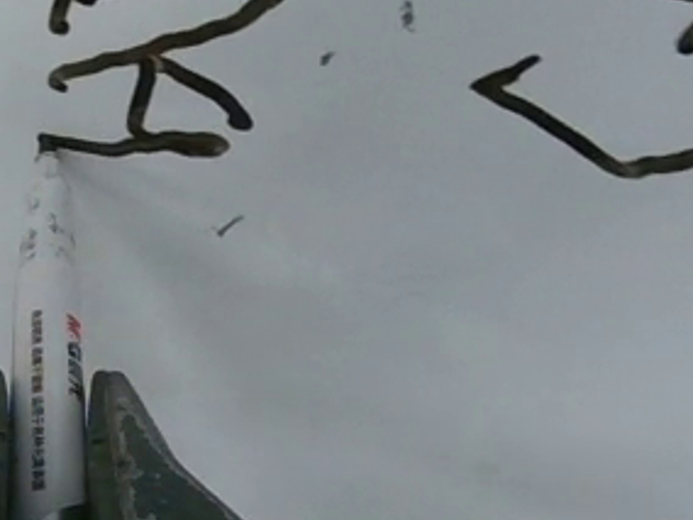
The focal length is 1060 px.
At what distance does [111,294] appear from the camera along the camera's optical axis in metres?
0.198

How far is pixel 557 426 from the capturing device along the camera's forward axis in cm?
17.9

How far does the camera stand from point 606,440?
0.583 ft

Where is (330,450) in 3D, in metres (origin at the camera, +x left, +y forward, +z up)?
(0.004, 0.200, -0.035)

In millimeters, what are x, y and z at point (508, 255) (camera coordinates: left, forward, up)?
(-23, 166, 1)

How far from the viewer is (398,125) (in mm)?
161

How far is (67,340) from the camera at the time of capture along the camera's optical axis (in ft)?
0.456

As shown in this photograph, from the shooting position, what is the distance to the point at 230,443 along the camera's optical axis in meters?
0.208

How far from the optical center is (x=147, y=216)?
0.186 m

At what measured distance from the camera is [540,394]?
178mm

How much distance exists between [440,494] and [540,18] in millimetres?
88

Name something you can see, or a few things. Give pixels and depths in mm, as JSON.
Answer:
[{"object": "marker", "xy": [50, 296], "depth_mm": 144}]

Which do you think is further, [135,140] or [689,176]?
[135,140]

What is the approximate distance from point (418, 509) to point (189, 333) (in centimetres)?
5.2

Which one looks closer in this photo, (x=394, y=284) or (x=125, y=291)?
(x=394, y=284)

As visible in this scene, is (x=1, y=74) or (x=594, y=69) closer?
(x=594, y=69)

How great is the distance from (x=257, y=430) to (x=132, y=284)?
3.7 cm
